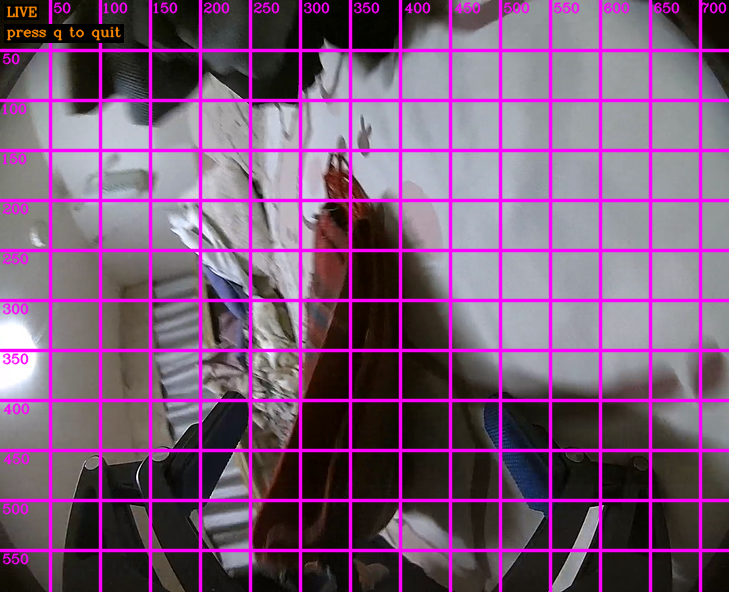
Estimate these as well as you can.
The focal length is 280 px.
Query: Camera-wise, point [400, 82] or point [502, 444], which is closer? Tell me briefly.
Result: Of point [400, 82] and point [502, 444], the camera is closer to point [502, 444].
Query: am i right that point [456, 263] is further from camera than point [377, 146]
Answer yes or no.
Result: No
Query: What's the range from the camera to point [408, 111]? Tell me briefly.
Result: In this image, the depth of point [408, 111] is roughly 11.8 cm.
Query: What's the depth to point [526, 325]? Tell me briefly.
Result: The distance from the camera to point [526, 325] is 9.2 cm.
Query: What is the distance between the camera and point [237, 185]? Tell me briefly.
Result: Point [237, 185] appears at a camera distance of 65.1 cm.
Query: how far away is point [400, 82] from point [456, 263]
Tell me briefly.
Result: Point [400, 82] lies at a distance from point [456, 263] of about 10.6 cm.
